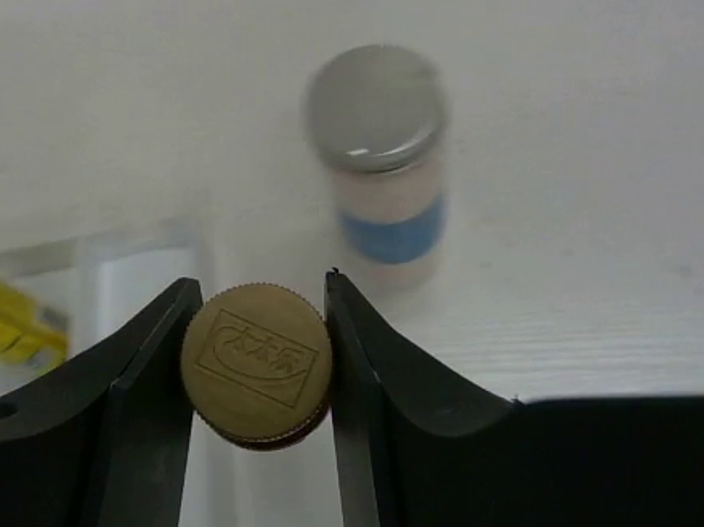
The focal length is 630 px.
Prompt: narrower than 11 cm, the silver cap seen at (374, 101)?
Response: yes

Prompt: So how far away from us is the silver cap seen at (374, 101) in this picture? [cm]
Response: I'd say 25.4 cm.

